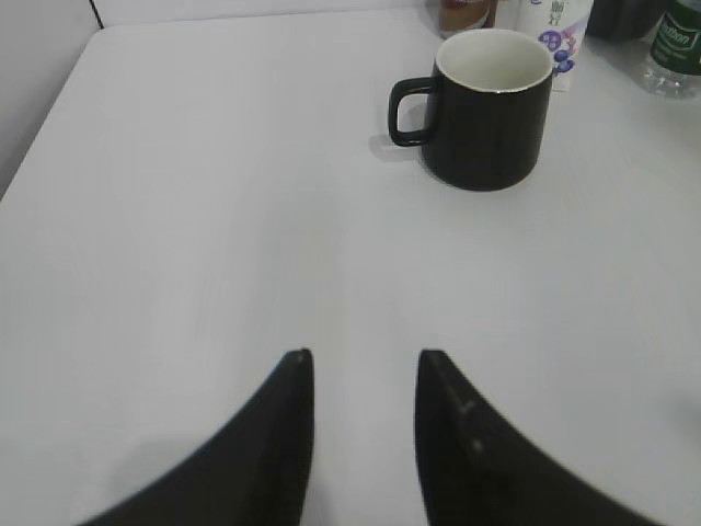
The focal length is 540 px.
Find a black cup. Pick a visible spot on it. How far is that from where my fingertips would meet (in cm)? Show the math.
Where the fingertips would meet: pixel (362, 403), depth ≈ 12.0 cm
Black cup: pixel (500, 104), depth ≈ 35.2 cm
Ahead = object depth − fingertip depth = 35.2 − 12.0 = 23.2 cm
Right of the fingertips ≈ 9.4 cm
Down from the fingertips ≈ -12.6 cm
Distance = √(ahead² + right² + down²) = √(23.2² + 9.4² + (-12.6)²) = 28.0 cm
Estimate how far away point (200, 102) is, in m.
0.497
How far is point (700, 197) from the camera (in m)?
0.390
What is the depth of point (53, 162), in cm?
44.6
